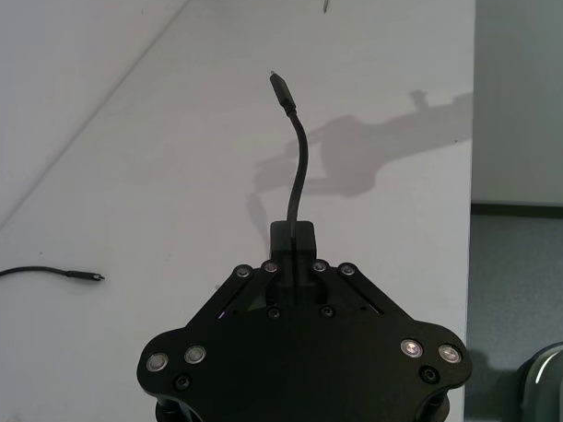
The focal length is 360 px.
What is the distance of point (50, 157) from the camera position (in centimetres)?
45.1

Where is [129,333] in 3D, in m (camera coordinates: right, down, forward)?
(-0.109, 0.088, 0.259)

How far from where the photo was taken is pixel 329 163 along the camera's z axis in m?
0.357

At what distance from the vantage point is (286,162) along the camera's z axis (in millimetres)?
370

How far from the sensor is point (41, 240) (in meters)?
0.341

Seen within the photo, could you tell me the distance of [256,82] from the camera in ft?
1.639

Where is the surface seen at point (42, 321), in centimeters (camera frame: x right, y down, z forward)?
(-18.5, 8.5, 27.8)

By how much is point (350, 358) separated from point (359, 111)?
1.143ft

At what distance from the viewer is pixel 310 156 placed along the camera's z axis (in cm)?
36.9

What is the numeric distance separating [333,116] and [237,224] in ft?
0.581

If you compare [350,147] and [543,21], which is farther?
[543,21]

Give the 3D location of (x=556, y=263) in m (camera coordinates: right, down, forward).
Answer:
(0.825, 0.159, 1.081)

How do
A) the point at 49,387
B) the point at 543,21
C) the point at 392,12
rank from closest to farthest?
1. the point at 49,387
2. the point at 392,12
3. the point at 543,21

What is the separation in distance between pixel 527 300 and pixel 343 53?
3.054 feet

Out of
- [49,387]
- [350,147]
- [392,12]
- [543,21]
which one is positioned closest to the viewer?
[49,387]

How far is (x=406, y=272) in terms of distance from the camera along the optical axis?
265mm

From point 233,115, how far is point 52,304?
0.282 metres

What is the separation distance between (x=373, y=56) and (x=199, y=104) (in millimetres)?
240

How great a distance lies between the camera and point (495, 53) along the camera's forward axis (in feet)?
2.749

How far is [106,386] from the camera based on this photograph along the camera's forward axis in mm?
236

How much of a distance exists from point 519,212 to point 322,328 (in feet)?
4.267

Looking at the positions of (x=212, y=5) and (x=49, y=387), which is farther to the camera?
(x=212, y=5)

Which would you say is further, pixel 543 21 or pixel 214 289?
pixel 543 21
